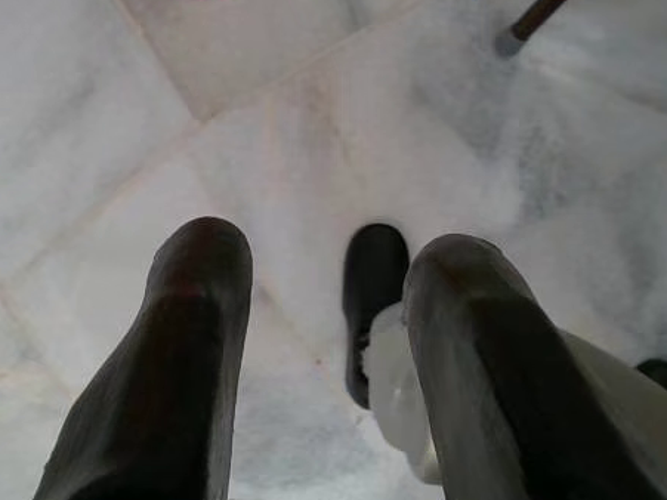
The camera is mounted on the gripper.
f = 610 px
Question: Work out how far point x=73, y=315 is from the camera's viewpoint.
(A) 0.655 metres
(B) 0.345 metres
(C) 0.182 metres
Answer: A

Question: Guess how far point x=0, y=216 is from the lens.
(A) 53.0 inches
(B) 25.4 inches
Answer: B

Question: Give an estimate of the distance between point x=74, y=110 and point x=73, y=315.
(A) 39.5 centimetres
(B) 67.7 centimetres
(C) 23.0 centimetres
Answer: C

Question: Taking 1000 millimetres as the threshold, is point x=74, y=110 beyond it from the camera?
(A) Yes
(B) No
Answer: B

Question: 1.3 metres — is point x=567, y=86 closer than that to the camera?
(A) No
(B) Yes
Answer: B

